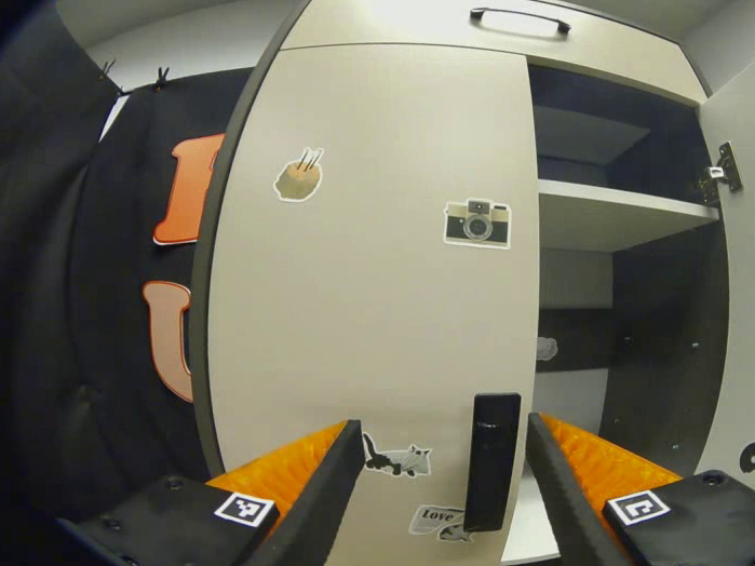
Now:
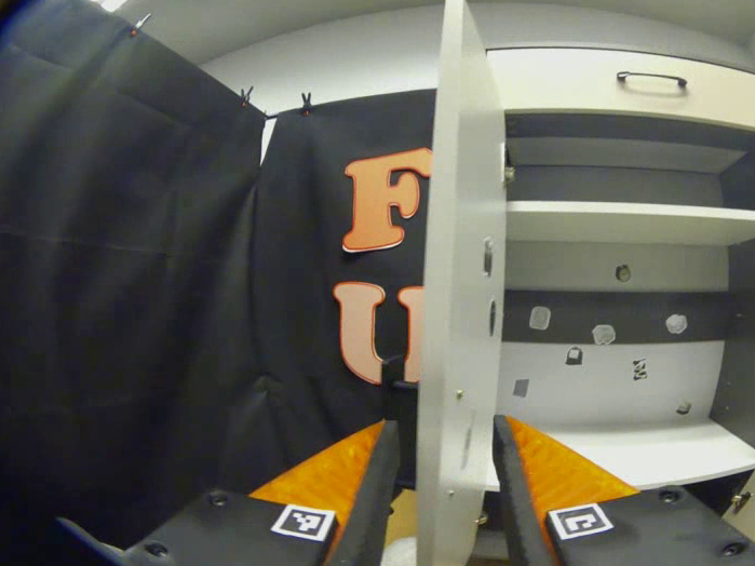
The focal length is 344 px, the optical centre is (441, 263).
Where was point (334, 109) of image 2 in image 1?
[183, 85]
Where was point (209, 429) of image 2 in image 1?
[41, 443]
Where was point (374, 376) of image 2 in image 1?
[185, 391]
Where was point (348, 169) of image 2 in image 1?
[176, 149]
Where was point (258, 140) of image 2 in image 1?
[104, 117]
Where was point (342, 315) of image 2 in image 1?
[152, 320]
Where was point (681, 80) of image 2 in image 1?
[562, 24]
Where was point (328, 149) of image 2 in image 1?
[164, 127]
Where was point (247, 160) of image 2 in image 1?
[87, 137]
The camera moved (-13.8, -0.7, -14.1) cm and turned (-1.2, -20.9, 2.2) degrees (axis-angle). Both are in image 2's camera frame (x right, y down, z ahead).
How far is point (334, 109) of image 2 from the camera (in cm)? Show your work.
Same point in image 1: (183, 85)
Lens distortion: too large to triangulate
Depth by eye: about 104.8 cm
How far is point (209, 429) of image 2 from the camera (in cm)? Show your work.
Same point in image 1: (41, 443)
Lens distortion: too large to triangulate
Depth by eye: about 60.9 cm
